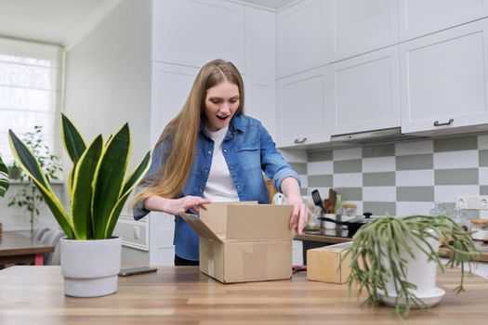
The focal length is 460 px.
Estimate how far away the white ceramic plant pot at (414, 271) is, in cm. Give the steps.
Edges: (427, 237), (427, 306)
True size ≈ 13.8 cm
Apparent size = 306 - 237 = 69 px
Depth = focal length * true size / apparent size = 460 * 13.8 / 69 = 92.0 cm
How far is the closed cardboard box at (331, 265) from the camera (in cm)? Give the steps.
Edges: (306, 260), (350, 260)
True size ≈ 11.4 cm
Apparent size = 350 - 306 = 44 px
Depth = focal length * true size / apparent size = 460 * 11.4 / 44 = 119.2 cm
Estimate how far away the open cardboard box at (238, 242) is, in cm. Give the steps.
Edges: (181, 217), (290, 216)
True size ≈ 28.6 cm
Apparent size = sqrt((290 - 181)^2 + (217 - 216)^2) = 109 px
Depth = focal length * true size / apparent size = 460 * 28.6 / 109 = 120.7 cm
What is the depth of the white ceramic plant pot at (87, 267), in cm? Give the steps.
Edges: (60, 266), (120, 266)
True size ≈ 13.7 cm
Apparent size = 120 - 60 = 60 px
Depth = focal length * true size / apparent size = 460 * 13.7 / 60 = 105.0 cm
